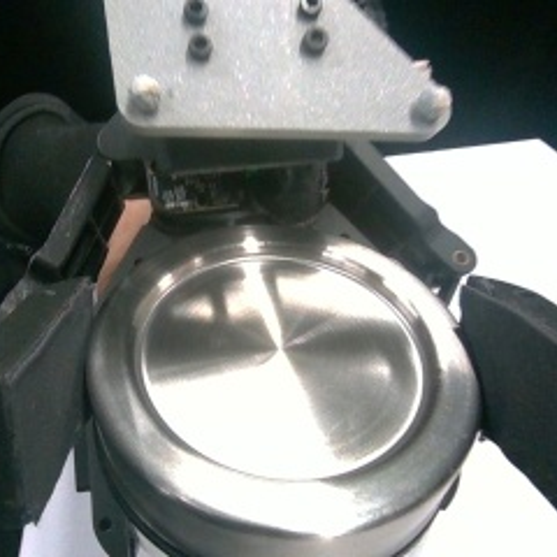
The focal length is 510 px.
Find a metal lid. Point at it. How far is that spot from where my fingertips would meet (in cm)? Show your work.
Where the fingertips would meet: at (271, 307), depth ≈ 11.2 cm
Metal lid: at (284, 391), depth ≈ 8.2 cm
Ahead = object depth - fingertip depth = 8.2 - 11.2 = -3.0 cm
Right of the fingertips ≈ 0.0 cm
Down from the fingertips ≈ 1.2 cm
Total distance = sqrt(ahead^2 + right^2 + down^2) = sqrt((-3.0)^2 + 0.0^2 + 1.2^2) = 3.2 cm
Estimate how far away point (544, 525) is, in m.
0.246
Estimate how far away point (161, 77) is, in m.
0.088
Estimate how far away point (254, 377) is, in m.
0.083
